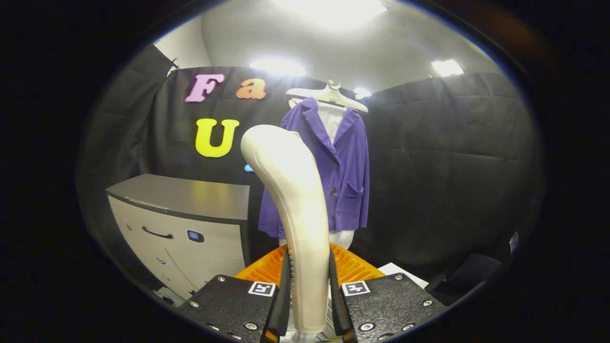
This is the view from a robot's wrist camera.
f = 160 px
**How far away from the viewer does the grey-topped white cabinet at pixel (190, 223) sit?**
approximately 6.4 inches

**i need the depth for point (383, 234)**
approximately 26.1 inches

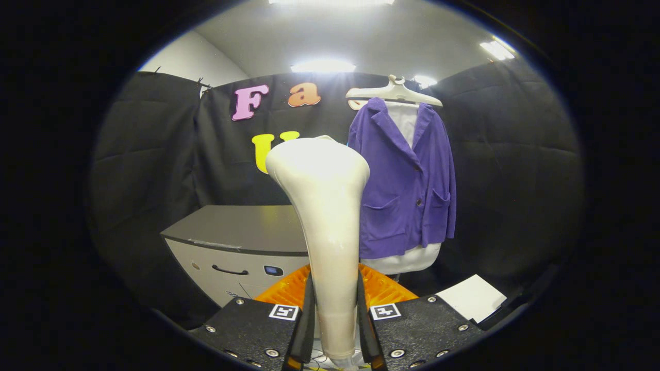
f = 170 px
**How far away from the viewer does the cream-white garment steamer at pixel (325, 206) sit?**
approximately 4.6 inches

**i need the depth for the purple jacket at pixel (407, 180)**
approximately 19.6 inches

